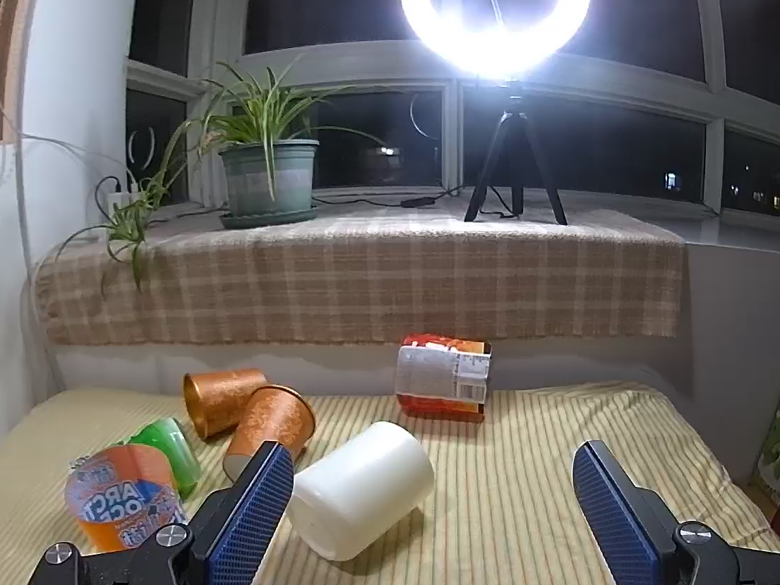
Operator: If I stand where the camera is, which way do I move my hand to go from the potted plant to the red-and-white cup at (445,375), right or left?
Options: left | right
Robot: right
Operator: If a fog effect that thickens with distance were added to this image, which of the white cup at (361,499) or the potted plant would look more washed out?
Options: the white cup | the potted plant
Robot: the potted plant
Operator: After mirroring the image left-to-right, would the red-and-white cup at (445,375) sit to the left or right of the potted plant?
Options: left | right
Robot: left
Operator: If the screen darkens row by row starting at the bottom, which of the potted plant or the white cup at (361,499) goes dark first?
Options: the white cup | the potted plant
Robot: the white cup
